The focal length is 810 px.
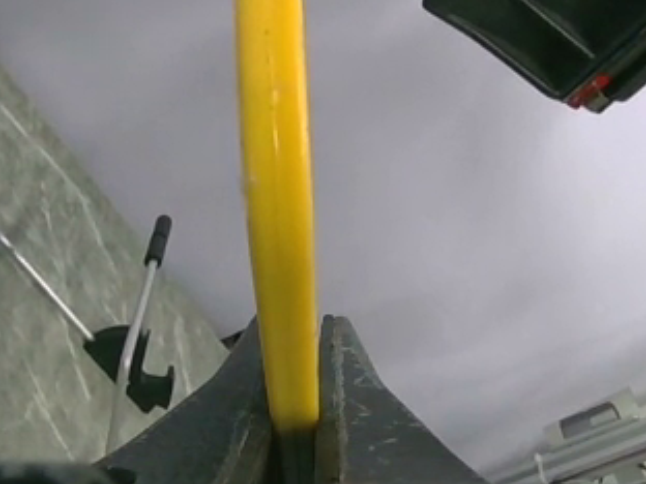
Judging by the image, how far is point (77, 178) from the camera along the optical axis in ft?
2.125

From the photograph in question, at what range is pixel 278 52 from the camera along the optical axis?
8.3 cm

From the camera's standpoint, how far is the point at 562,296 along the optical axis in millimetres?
789

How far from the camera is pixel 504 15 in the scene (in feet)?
1.055

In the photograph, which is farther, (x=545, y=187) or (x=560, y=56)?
(x=545, y=187)

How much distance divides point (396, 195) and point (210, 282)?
19.3 centimetres

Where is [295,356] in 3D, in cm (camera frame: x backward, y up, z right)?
(-9.7, -1.4, -0.3)

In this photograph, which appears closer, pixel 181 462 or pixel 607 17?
pixel 181 462

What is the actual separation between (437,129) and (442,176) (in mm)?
46

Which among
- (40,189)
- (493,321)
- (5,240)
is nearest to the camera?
(5,240)

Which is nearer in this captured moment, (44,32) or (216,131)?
(44,32)

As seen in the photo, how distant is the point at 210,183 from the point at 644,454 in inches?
20.32

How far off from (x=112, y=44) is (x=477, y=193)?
335 millimetres

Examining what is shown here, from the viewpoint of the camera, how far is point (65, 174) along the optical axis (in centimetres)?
63.5

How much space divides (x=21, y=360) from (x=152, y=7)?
29.3 cm

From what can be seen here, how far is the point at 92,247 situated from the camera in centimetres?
62.1

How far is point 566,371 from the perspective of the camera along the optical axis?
0.839 m

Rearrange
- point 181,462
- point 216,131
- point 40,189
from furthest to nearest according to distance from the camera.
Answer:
point 216,131, point 40,189, point 181,462

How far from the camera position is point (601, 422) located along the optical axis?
85.6cm

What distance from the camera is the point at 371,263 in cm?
76.0

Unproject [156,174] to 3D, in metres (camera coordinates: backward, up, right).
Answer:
(-0.704, 0.058, -0.143)

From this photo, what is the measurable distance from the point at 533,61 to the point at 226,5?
0.354 metres

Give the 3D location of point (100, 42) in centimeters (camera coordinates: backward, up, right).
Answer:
(-64.3, 15.8, -17.6)
